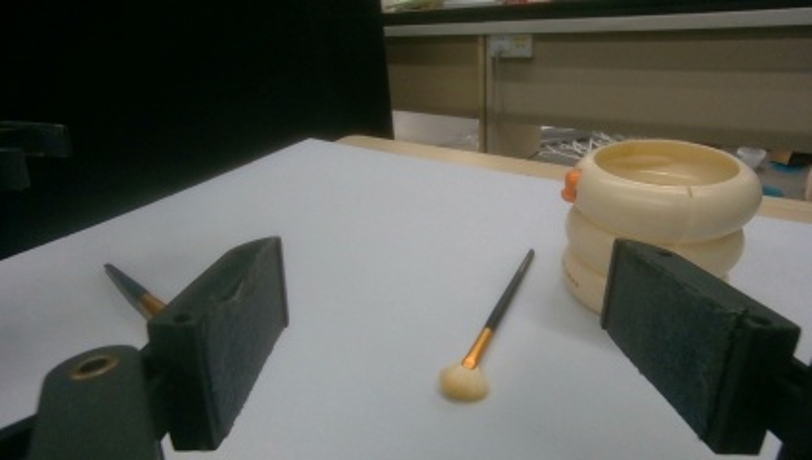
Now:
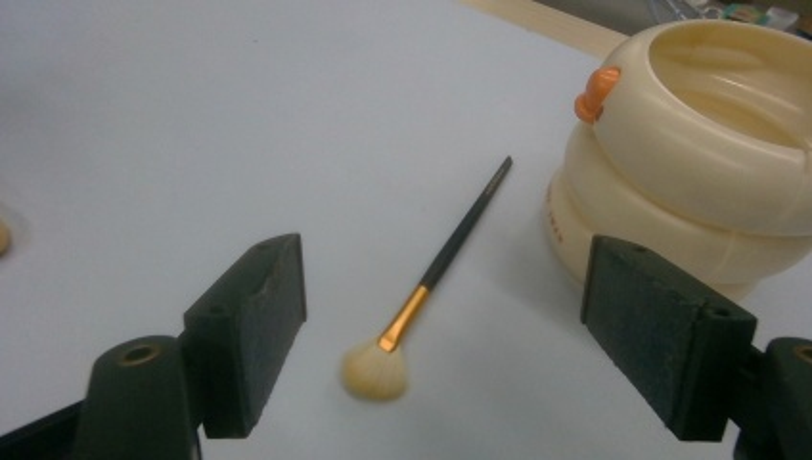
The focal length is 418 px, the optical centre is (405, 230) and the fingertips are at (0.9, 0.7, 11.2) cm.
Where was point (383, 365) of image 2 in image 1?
[469, 377]
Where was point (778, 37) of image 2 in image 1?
[675, 144]
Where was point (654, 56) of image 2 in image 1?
[601, 163]
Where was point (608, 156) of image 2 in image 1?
[588, 217]
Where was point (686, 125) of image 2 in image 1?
[629, 189]
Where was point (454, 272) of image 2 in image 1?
[509, 319]
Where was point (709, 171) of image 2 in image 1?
[646, 208]
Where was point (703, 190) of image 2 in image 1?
[647, 220]
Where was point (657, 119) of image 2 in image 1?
[611, 190]
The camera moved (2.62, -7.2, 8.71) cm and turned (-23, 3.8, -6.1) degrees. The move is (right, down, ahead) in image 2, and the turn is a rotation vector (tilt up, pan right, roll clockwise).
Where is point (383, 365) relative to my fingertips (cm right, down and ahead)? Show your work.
In image 1: (469, 377)
Lens distortion: small
With the camera's turn undone = (469, 377) rotated by (23, -3.8, 6.1) degrees = (431, 207)
Disparity in y = 207 - 365 = -158 px
Pixels from centre = 207 - 230 = -23 px
Depth = (focal length * move down - pixels from centre * move ahead) / disparity = (418 * (-7.2) - (-23) * 8.71) / (-158) = (-3009.6 - (-200.33)) / (-158) = -2809.27 / (-158) = 17.8 cm
Right of the camera = (x - centre x) * depth / focal length = (383 - 405) * 17.8 / 418 = -0.9 cm
Down from the camera = (y - centre y) * depth / focal length = (365 - 230) * 17.8 / 418 = 5.7 cm
Offset = (right, down, depth) - fingertips = (-0.9, 5.7, 17.8) - (0.9, 0.7, 11.2) = (-1.8, 5.0, 6.6) cm
Would closing now pinch that exact spot? no
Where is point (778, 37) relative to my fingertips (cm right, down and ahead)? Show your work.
In image 1: (675, 144)
Lens distortion: small
With the camera's turn undone = (675, 144) rotated by (23, -3.8, 6.1) degrees = (696, -15)
Disparity in x = 696 - 778 = -82 px
Pixels from centre = 696 - 405 = 291 px
Depth = (focal length * move right - pixels from centre * move ahead) / disparity = (418 * 2.62 - 291 * 8.71) / (-82) = (1095.16 - 2534.61) / (-82) = -1439.45 / (-82) = 17.6 cm
Right of the camera = (x - centre x) * depth / focal length = (778 - 405) * 17.6 / 418 = 15.7 cm
Down from the camera = (y - centre y) * depth / focal length = (37 - 230) * 17.6 / 418 = -8.1 cm
Offset = (right, down, depth) - fingertips = (15.7, -8.1, 17.6) - (0.9, 0.7, 11.2) = (14.8, -8.8, 6.4) cm
Would closing now pinch that exact spot? no
